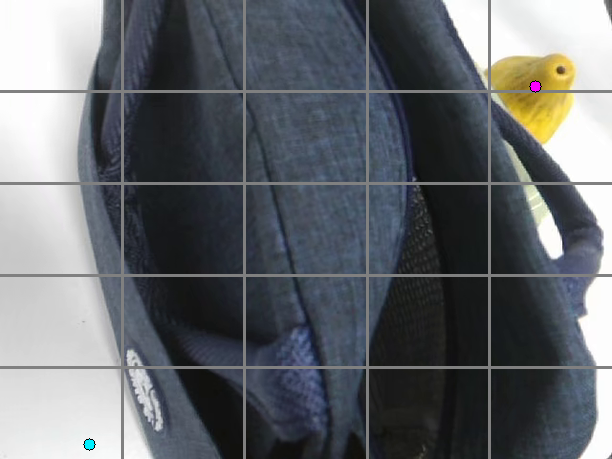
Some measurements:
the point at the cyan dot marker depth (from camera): 276 millimetres
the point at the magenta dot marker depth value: 311 millimetres
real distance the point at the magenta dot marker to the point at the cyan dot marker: 353 millimetres
